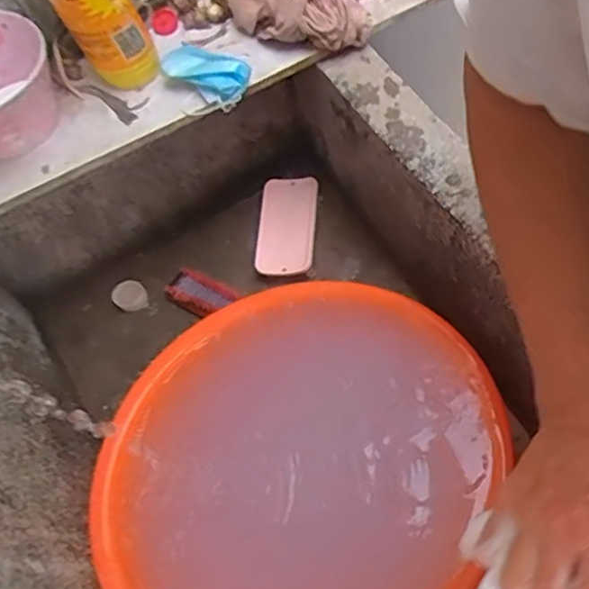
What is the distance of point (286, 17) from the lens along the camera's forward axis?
0.598m

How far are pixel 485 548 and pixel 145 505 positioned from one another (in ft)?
1.065

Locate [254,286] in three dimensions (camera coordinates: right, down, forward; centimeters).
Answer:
(-3.8, -0.7, 78.2)

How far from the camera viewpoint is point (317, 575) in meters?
0.498

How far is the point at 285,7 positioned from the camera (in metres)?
0.595

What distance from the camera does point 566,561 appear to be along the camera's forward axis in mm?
298

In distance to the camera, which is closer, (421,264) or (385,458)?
(385,458)

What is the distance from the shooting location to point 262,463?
22.16 inches

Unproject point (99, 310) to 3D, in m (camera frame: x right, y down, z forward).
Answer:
(-0.211, 0.022, 0.814)

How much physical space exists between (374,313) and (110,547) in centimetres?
29.1

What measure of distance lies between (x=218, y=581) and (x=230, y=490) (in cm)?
7.3

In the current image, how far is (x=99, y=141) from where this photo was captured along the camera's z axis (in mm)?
623

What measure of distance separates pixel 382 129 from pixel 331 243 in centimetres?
23.0

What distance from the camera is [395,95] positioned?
23.09 inches

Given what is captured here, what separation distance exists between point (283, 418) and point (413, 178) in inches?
9.57

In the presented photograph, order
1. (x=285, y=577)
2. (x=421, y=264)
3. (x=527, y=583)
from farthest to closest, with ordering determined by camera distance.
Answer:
(x=421, y=264), (x=285, y=577), (x=527, y=583)

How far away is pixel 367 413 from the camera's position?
0.549 meters

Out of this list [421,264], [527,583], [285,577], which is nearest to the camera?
[527,583]

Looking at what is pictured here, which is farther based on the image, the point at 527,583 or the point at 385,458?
the point at 385,458

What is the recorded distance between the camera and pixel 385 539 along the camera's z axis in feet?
1.622

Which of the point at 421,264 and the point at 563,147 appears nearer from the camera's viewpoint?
the point at 563,147

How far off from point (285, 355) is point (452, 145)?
24.6 cm

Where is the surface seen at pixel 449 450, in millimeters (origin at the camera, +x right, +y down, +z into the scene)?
(132, 134, 506)
